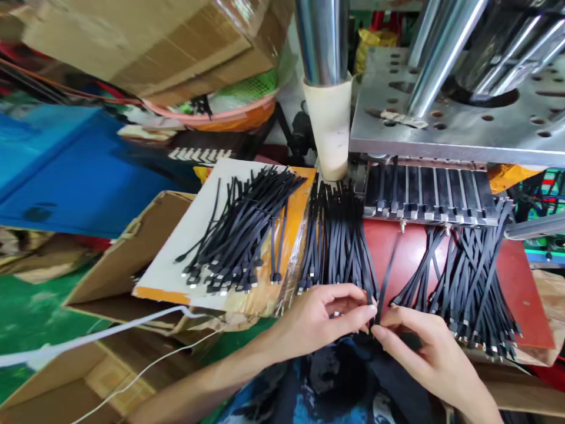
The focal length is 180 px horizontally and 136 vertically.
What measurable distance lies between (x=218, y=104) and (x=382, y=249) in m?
0.627

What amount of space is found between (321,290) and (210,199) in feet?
1.181

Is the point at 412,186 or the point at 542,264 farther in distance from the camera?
the point at 542,264

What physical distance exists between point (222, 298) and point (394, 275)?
0.303 metres

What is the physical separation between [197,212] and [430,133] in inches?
17.97

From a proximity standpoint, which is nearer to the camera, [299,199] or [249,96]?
[299,199]

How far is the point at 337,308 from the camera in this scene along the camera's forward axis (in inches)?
9.22

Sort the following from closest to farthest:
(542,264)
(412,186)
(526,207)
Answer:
(412,186)
(526,207)
(542,264)

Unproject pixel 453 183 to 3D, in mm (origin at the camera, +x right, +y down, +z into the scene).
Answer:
(283, -64, 236)

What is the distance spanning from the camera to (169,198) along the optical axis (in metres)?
0.742

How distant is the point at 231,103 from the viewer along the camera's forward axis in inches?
22.19

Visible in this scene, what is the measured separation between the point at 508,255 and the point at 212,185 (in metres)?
0.644

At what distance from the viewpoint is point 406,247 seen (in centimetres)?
30.4

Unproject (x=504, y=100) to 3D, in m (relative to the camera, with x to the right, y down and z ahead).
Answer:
(0.282, -0.194, 0.160)

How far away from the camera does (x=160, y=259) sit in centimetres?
43.7

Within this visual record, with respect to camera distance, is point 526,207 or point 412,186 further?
point 526,207

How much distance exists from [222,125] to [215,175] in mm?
218

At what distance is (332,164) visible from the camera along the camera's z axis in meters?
0.354

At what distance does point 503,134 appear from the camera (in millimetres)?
117

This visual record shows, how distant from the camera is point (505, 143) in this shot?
11.3 cm

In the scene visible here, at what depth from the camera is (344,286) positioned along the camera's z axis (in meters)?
0.209

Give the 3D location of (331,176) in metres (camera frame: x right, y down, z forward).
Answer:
(0.109, -0.103, 0.388)

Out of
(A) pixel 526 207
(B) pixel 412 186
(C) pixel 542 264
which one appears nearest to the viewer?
(B) pixel 412 186
